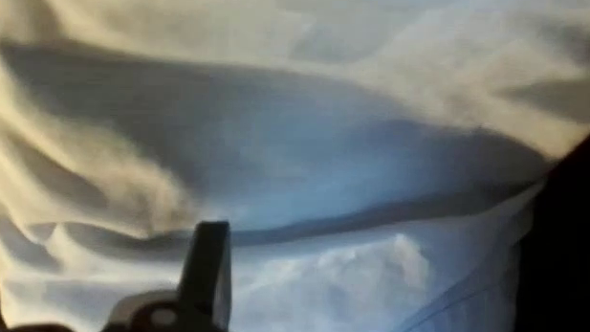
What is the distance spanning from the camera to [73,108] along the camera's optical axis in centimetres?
18.3

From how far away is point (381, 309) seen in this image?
8.54 inches

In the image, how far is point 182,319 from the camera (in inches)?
4.59

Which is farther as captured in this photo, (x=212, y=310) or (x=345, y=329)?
(x=345, y=329)

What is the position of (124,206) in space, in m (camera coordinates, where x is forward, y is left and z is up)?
(0.192, 0.047, -0.011)

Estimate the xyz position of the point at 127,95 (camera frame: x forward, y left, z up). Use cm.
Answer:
(18.2, 4.4, 1.8)

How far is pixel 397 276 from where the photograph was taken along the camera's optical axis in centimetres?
21.2

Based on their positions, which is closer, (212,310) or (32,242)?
(212,310)

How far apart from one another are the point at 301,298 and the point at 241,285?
0.061ft

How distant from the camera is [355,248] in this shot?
8.08 inches

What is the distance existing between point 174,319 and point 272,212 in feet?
0.274

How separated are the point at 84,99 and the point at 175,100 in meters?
0.024

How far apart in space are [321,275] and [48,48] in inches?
3.89

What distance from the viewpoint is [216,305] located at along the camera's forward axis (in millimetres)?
131

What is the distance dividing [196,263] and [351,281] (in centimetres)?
8.2

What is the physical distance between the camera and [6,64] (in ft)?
0.598

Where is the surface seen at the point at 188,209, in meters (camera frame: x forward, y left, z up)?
(0.192, 0.029, -0.012)

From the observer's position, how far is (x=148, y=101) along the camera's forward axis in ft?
0.598

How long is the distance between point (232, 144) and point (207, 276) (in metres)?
0.061

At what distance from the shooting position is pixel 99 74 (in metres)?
0.181
